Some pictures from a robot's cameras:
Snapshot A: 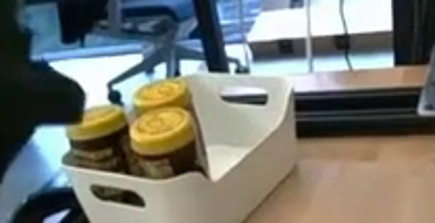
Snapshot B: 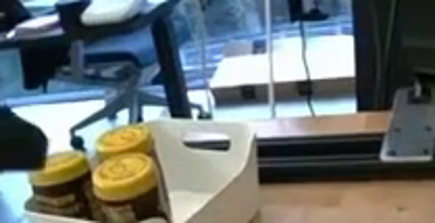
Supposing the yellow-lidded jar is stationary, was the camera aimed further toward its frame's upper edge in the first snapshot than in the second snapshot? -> no
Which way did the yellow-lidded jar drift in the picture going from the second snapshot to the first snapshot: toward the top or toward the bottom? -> toward the top
